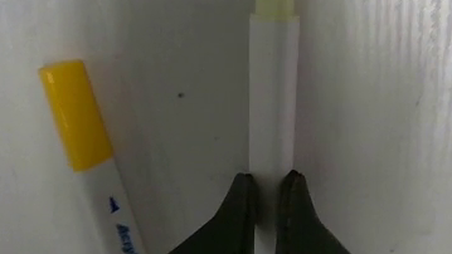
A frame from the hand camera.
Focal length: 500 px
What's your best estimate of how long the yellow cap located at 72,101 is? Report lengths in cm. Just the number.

3

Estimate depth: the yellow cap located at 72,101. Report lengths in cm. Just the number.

14

